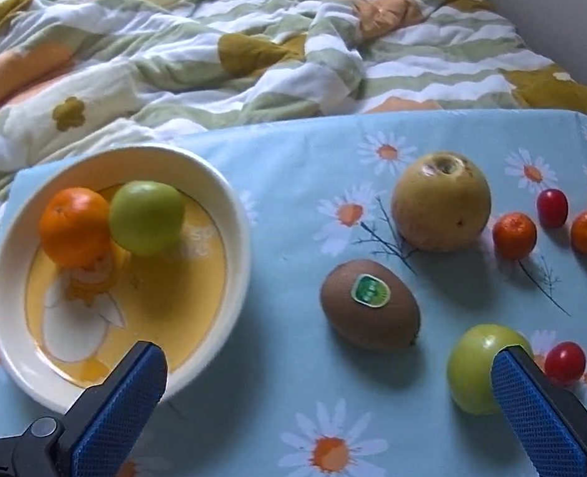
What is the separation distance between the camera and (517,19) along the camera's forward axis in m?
0.931

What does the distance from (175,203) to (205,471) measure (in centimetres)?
16.6

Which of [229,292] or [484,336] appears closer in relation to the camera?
[484,336]

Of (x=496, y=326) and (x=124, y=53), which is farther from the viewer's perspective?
(x=124, y=53)

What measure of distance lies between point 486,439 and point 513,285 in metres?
0.117

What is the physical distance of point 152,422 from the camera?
207mm

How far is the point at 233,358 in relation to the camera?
230 millimetres

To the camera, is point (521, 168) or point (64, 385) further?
point (521, 168)

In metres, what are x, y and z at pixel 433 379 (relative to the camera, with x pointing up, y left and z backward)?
(-0.090, -0.087, -0.220)

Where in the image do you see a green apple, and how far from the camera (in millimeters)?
[147,218], 226 millimeters

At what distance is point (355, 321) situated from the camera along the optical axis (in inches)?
8.41

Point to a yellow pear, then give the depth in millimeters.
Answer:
[441, 210], 230 millimeters

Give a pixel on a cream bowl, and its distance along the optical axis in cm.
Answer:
(215, 204), 26.4 cm

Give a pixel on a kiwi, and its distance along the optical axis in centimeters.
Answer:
(369, 305), 21.2 centimeters

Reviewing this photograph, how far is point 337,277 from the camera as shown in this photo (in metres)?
0.226

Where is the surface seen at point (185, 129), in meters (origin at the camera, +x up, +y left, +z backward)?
(0.162, 0.164, -0.547)

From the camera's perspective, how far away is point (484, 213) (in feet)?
0.769

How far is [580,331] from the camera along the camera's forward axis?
0.231 m

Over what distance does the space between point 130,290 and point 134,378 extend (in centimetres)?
16.9

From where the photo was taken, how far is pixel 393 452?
7.79 inches

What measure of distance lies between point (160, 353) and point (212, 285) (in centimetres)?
14.0
